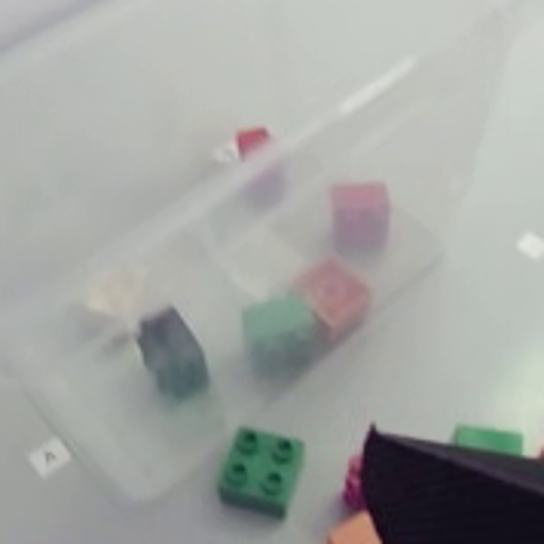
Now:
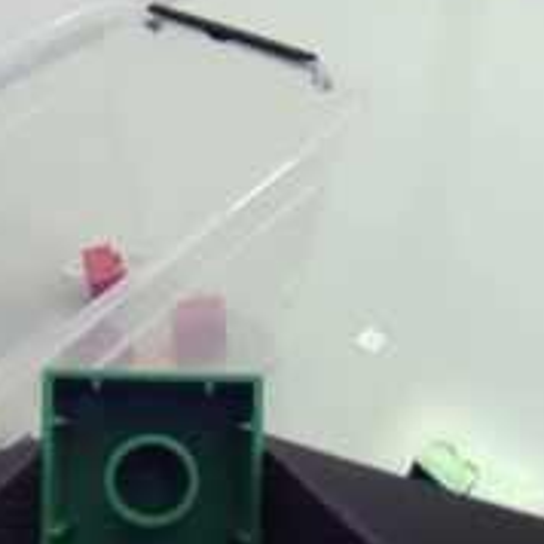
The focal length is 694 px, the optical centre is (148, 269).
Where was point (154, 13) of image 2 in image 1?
out of view
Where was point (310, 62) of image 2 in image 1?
out of view
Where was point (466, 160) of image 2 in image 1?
out of view
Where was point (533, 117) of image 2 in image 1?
out of view
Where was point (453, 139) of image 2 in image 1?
out of view
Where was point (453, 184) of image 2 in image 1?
out of view
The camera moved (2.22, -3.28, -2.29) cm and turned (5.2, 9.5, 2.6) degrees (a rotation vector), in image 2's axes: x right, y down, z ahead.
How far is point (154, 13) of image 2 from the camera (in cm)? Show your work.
In image 1: out of view, so can't triangulate
Estimated depth ≈ 36.6 cm
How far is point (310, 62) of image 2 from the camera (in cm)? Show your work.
In image 1: out of view, so can't triangulate
Estimated depth ≈ 31.3 cm
